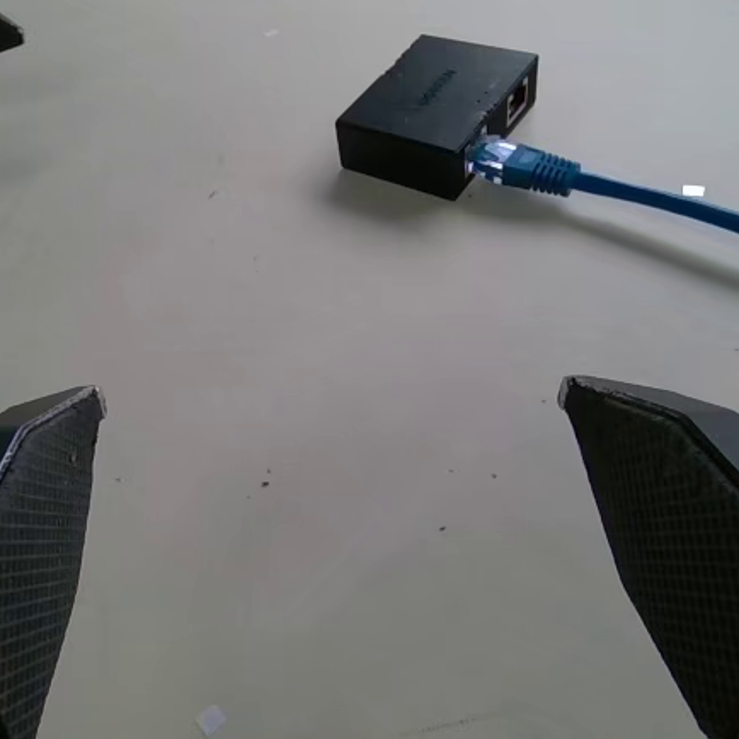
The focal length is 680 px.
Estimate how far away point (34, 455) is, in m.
0.08
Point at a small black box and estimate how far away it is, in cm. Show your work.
Position in the image: (450, 92)
Edge pixels: (381, 178), (489, 46)
Apparent span = √((489 − 381)² + (178 − 46)²) = 171 px
Physical span ≈ 6.2 cm
Depth = focal length × physical span / apparent span = 680 × 6.2 / 171 = 24.7 cm
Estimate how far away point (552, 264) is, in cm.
19.5
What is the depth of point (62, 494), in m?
0.08
